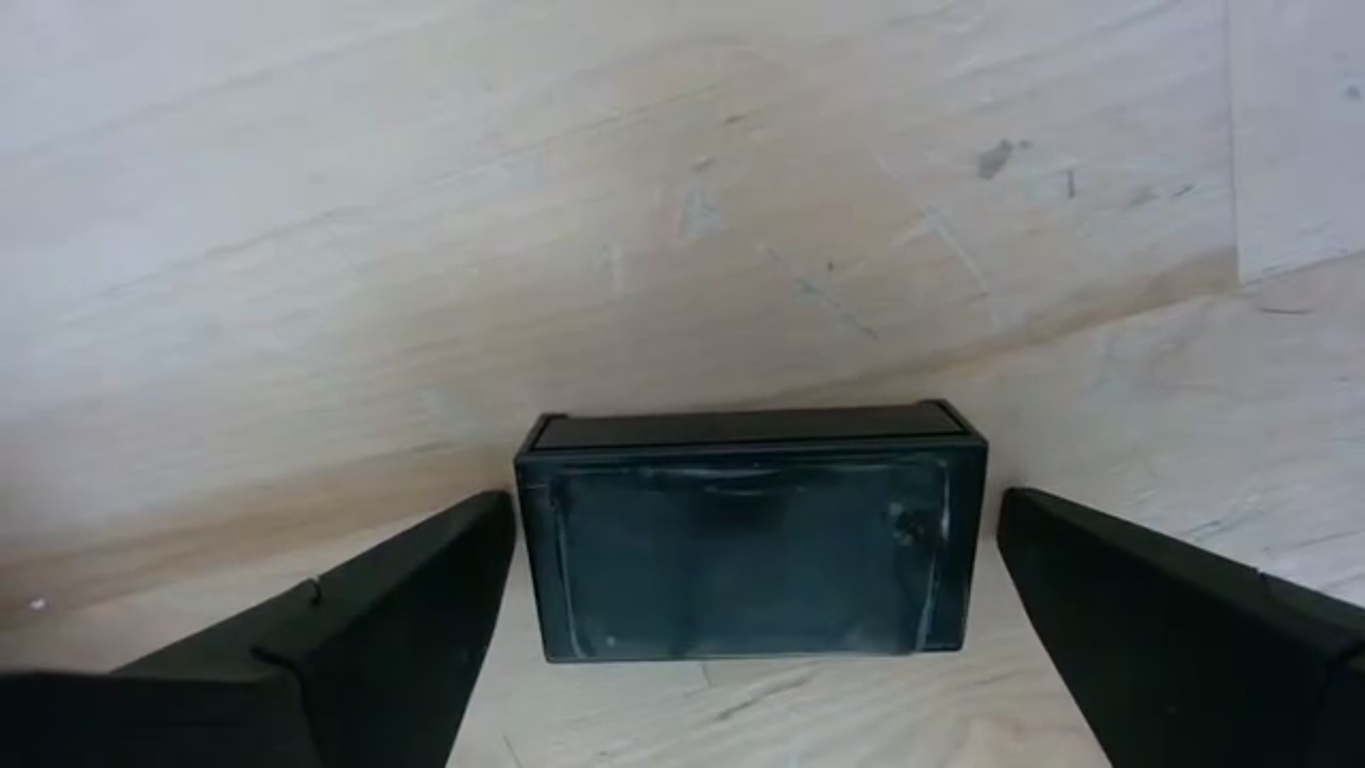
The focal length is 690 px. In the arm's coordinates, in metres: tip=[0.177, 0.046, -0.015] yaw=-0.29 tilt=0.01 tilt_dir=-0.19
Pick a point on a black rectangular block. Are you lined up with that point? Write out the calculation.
Black rectangular block: at (747, 534)
Where the gripper would land: (751, 511)
Error right in the image ≈ -0.001 m
Error up in the image ≈ 0.005 m, after correcting for the viewing angle (in raw pixels, the point is below the landing spot)
Image right, in the arm's axes = (cos(yaw), sin(yaw)) = (cos(-0.29), sin(-0.29)) = (0.958, -0.286)
Image up, in the arm's axes = (-sin(yaw), cos(yaw)) = (0.286, 0.958)
Move = error right × image right + error up × image up = -0.001 × (0.958, -0.286) + 0.005 × (0.286, 0.958) = (0.000, 0.005) m
Target = tip + move = (0.177, 0.046) + (0.000, 0.005) = (0.177, 0.051) m
Distance to move = √(0.000² + 0.005²) = 0.005 m
Lined up (within 0.02 m)? 0.005 < 0.02, so yes
